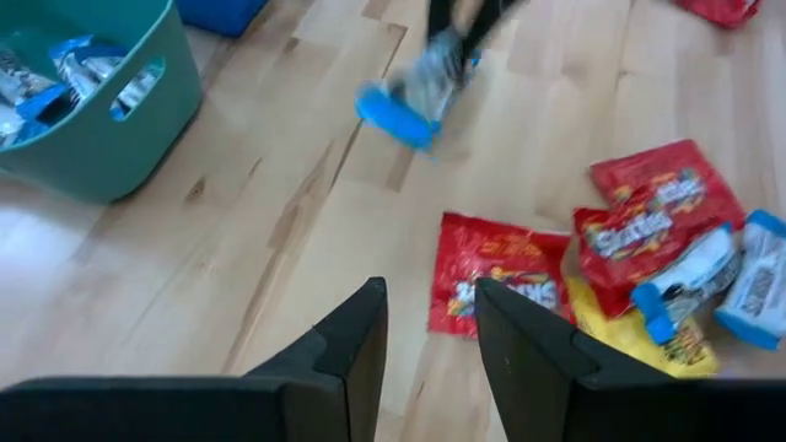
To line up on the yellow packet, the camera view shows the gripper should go down.
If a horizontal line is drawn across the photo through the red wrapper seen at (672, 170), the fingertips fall below it.
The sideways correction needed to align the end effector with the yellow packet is 0.144 metres to the right.
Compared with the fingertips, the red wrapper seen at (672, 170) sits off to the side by 0.178 metres to the right.
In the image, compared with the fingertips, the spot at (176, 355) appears lower.
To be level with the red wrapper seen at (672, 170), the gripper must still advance 0.171 metres.
